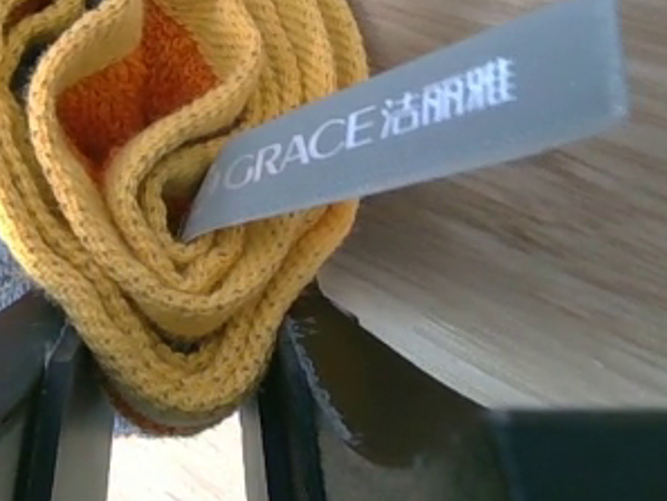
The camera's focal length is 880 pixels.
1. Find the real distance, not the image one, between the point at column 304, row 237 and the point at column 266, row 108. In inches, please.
0.7 inches
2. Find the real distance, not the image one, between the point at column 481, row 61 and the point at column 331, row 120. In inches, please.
0.8 inches
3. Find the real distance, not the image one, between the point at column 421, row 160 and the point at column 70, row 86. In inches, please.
2.0 inches
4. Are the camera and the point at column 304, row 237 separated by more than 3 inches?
yes
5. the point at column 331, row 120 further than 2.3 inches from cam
yes
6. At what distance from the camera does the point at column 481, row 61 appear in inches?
3.0 inches
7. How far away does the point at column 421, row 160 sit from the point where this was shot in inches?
3.1 inches
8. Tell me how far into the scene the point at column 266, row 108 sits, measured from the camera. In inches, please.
4.5 inches
